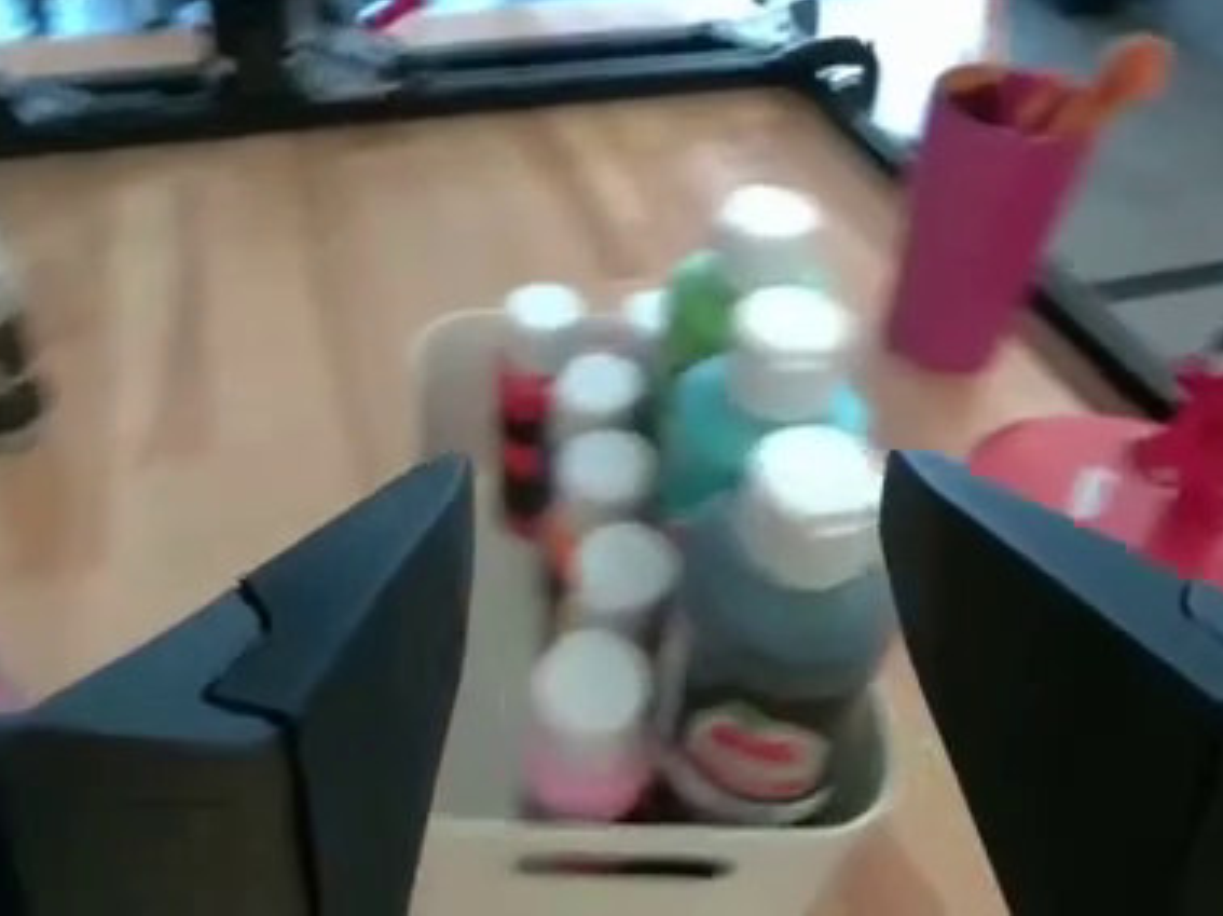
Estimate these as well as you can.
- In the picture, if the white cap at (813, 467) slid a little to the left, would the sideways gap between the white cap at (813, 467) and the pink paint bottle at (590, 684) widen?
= no
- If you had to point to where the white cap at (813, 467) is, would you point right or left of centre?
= right
